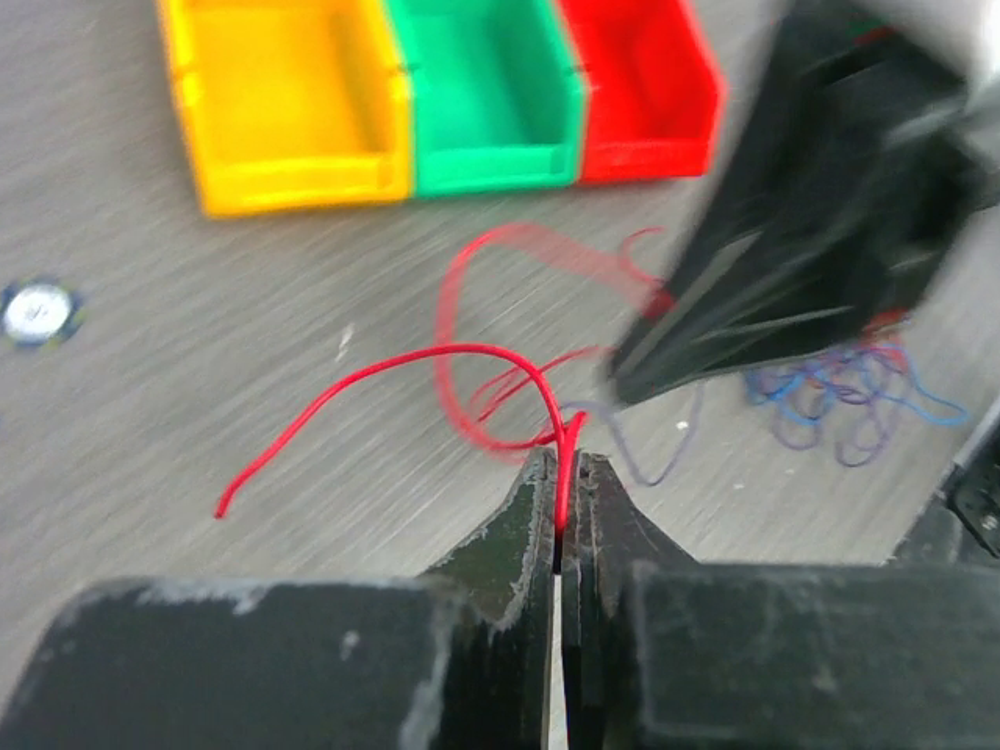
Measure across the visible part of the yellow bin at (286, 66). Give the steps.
True size ≈ 12.5 cm
Edge pixels: (177, 110), (409, 89)
Size in pixels = sqrt((409 - 177)^2 + (110 - 89)^2) = 233 px
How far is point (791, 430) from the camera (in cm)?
53.5
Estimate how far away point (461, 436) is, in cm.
43.2
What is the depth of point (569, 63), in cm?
45.8
